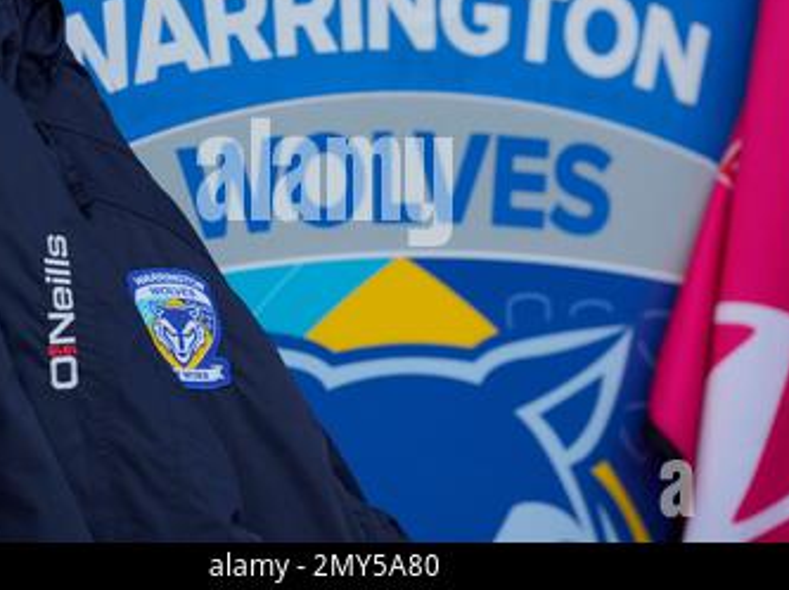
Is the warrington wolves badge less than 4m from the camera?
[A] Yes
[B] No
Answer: A
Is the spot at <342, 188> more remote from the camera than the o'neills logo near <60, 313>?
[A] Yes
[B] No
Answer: A
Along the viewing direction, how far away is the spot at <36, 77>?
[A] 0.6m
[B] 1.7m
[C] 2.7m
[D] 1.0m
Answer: B
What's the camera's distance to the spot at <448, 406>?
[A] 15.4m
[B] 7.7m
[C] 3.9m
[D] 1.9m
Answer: D
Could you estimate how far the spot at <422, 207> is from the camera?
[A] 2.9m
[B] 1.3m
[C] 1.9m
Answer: C
